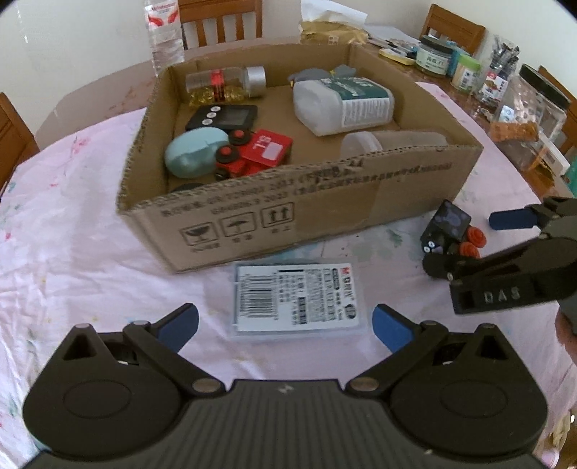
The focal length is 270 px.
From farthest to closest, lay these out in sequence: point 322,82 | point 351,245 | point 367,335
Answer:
1. point 322,82
2. point 351,245
3. point 367,335

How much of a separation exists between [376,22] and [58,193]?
1.504 m

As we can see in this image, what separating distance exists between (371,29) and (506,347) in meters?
1.375

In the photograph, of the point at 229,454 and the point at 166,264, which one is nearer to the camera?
the point at 229,454

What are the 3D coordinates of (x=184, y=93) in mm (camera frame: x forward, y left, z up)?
(282, 127, 186)

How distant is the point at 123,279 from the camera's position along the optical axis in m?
0.180

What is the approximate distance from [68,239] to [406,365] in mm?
277

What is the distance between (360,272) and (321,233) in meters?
0.040

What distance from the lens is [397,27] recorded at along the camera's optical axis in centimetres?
100.7

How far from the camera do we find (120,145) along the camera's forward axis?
0.269 metres

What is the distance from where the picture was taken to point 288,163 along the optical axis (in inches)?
8.60

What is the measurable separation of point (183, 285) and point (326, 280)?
0.328 feet

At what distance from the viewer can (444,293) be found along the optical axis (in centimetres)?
17.7

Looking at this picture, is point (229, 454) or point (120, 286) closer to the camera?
point (229, 454)

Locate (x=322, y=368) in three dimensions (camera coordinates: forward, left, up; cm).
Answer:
(15.2, -2.3, -7.8)

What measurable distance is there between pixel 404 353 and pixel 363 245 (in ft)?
0.439

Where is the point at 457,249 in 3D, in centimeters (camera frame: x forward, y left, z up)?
(16.9, -12.6, -0.5)

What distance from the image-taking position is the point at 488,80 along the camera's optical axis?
32.6cm

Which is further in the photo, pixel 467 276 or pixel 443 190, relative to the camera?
pixel 443 190

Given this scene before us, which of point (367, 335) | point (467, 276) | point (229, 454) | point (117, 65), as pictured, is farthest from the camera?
point (117, 65)

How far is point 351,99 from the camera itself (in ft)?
0.670

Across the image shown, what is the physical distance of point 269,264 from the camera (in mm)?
187

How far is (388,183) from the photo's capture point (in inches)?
6.23
